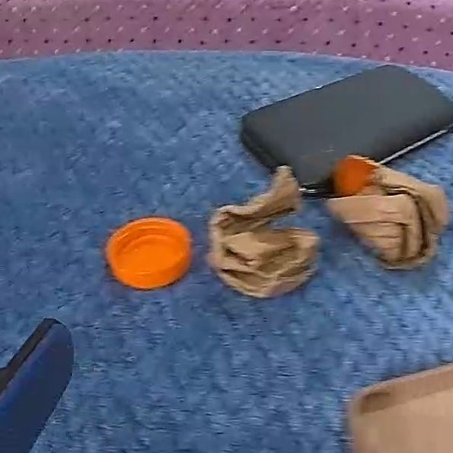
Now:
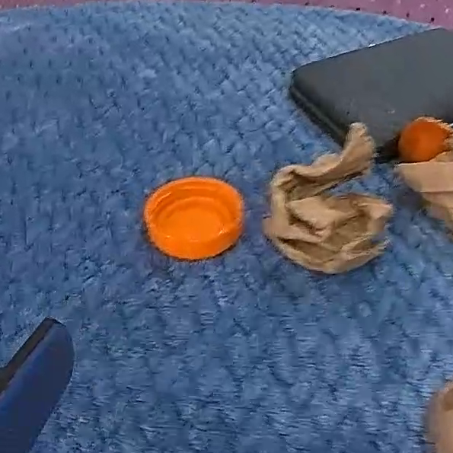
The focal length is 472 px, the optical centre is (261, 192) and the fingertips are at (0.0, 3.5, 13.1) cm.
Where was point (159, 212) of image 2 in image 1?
[120, 248]
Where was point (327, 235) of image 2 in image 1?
[259, 264]
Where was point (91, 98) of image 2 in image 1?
[64, 148]
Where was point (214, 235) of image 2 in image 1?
[166, 267]
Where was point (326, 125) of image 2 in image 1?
[271, 165]
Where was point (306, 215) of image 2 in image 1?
[238, 248]
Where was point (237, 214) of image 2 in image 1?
[186, 249]
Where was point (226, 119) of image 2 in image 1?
[181, 163]
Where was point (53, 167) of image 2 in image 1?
[31, 212]
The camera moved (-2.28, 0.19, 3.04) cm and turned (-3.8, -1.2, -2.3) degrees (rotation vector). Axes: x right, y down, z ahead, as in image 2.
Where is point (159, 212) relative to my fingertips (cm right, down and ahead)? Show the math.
Match in image 1: (120, 248)
Lens distortion: too large to triangulate
Depth by eye ≈ 19.8 cm
Right of the camera = (x - centre x) × depth / focal length = (159 - 261) × 19.8 / 472 = -4.3 cm
Down from the camera = (y - centre y) × depth / focal length = (212 - 192) × 19.8 / 472 = 0.8 cm
Offset = (right, down, depth) - fingertips = (-4.3, 0.8, 19.8) - (0.0, 3.5, 13.1) = (-4.3, -2.7, 6.7) cm
Would the fingertips close on that exact spot? no
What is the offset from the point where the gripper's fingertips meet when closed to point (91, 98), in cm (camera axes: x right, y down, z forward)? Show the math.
Match in image 1: (64, 148)
Lens distortion: too large to triangulate
Depth by eye ≈ 26.3 cm
Right of the camera ≈ -10.0 cm
Down from the camera ≈ -5.6 cm
Offset = (right, down, depth) - fingertips = (-10.0, -5.6, 26.3) - (0.0, 3.5, 13.1) = (-10.0, -9.1, 13.2) cm
Would the fingertips close on that exact spot? no
